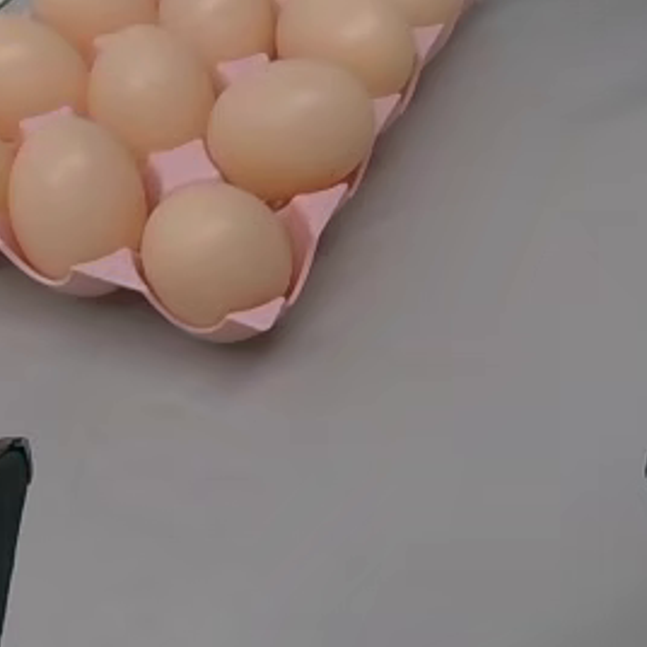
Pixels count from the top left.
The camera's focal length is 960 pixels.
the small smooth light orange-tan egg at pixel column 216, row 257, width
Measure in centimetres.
3.9 cm
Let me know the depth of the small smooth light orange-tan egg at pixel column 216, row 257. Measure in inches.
9.6 in
